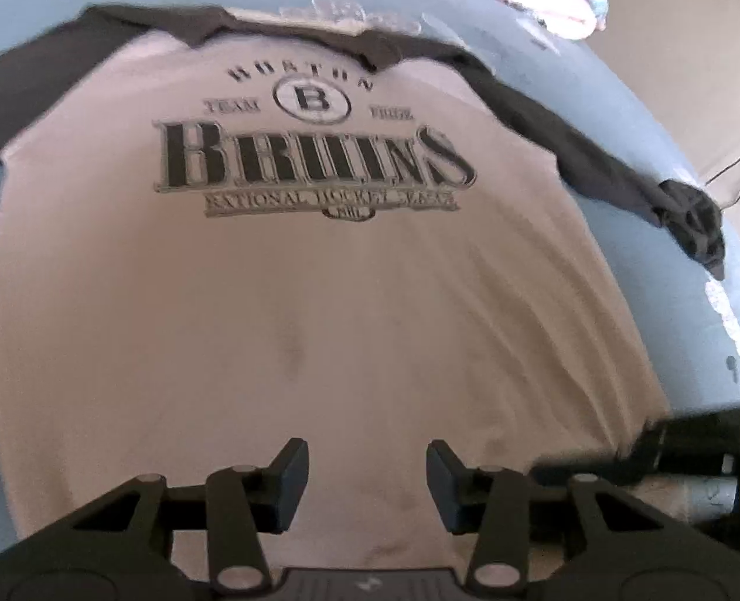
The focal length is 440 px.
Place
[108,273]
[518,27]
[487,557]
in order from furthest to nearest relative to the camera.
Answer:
[518,27], [108,273], [487,557]

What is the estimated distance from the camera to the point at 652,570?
50 mm

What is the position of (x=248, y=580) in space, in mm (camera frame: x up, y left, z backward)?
(-41, 18, -53)

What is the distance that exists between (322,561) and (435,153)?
0.948 ft

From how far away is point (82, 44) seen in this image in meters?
0.26

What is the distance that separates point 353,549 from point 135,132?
271mm

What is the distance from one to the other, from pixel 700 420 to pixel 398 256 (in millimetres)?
192

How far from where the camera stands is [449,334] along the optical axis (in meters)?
0.25

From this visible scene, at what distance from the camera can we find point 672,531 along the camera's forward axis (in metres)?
0.06

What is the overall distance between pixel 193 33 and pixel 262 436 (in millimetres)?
313

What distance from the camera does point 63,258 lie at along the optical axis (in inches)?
7.21

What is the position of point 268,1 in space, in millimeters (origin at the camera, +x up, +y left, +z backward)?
(346, 114, -406)

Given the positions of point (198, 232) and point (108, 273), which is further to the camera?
point (198, 232)

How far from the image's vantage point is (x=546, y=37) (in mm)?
717

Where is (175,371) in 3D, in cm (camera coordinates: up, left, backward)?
(-3.1, 8.8, -18.3)

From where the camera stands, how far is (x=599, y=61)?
0.83 meters

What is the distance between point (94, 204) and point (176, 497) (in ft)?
0.62

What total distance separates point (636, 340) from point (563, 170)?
0.18m

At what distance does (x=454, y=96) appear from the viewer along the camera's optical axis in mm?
382

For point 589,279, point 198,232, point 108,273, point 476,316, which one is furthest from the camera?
point 589,279

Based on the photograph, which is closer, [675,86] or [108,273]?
[108,273]

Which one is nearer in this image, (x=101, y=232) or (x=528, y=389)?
(x=101, y=232)

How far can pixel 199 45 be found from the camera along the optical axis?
300 mm
